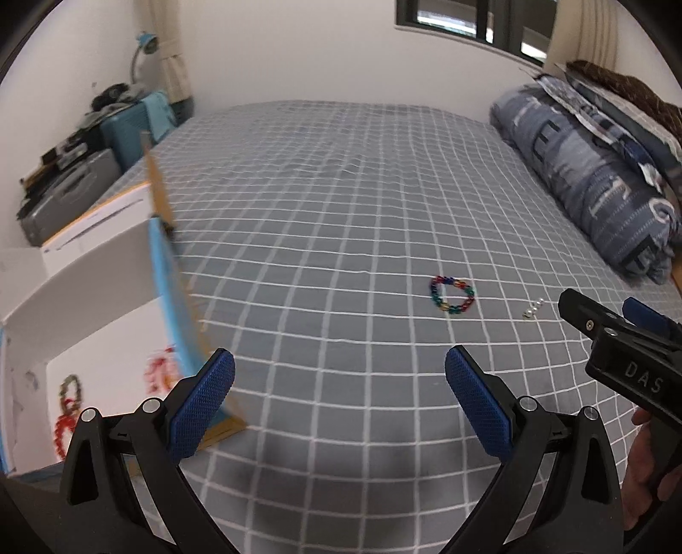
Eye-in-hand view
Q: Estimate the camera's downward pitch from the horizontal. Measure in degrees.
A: 46
